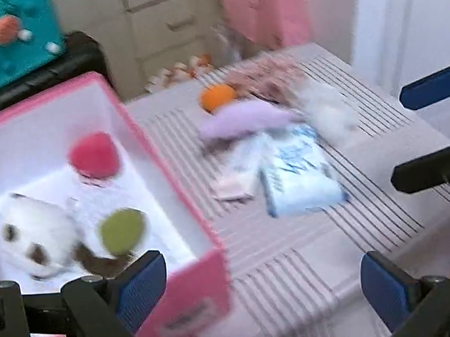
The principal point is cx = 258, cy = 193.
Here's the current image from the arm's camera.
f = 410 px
How many millimeters is the purple plush from the camera along each axis? The axes are x right, y down, z forward; give signed x, y, z.
Answer: (-27, -47, 443)
Estimate the camera-relative 3D coordinates of the orange ball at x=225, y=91. Units: millimeters. Axes: x right, y down, z forward.
Answer: (-44, -94, 522)
If the camera's axes are x right, y down, z forward, what are the coordinates of the white plush toy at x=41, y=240 relative to the camera, in millimeters?
Answer: (-201, 71, 331)
